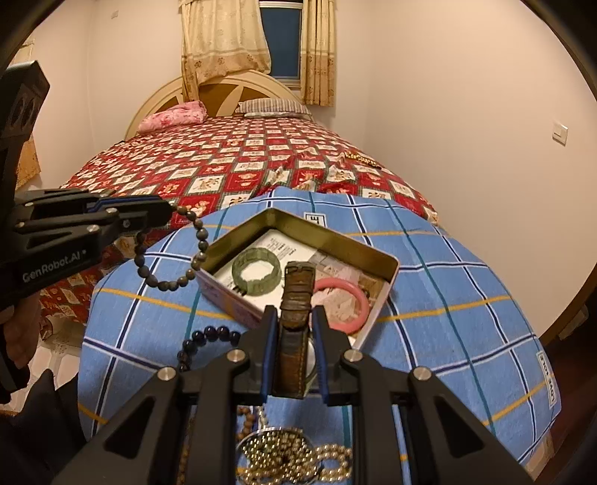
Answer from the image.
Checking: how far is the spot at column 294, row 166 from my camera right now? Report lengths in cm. 57 cm
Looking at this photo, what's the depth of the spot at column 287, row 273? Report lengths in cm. 13 cm
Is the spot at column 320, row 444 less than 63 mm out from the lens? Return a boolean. False
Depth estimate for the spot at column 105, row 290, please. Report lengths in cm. 23 cm
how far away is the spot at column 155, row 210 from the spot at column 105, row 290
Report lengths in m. 0.21 m
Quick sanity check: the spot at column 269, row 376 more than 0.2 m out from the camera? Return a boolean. False
